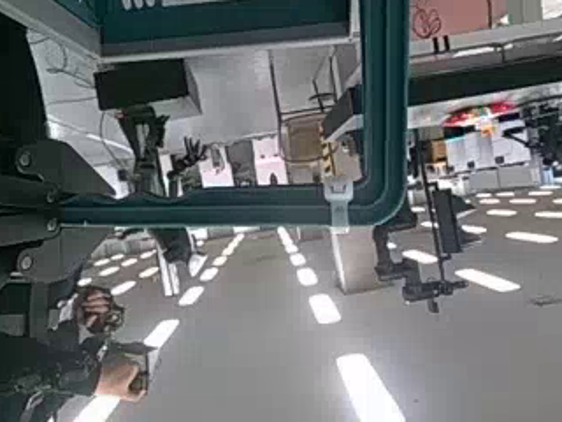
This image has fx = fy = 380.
Between the spot at pixel (397, 224) and the spot at pixel (122, 109), the more distant from the lens is the spot at pixel (122, 109).
Ranking the spot at pixel (487, 94) and the spot at pixel (165, 92) by depth, the farther comes out as the spot at pixel (165, 92).
Measured in 3D, the distance from the spot at pixel (518, 39) to the spot at pixel (148, 108) is 2.02 m.
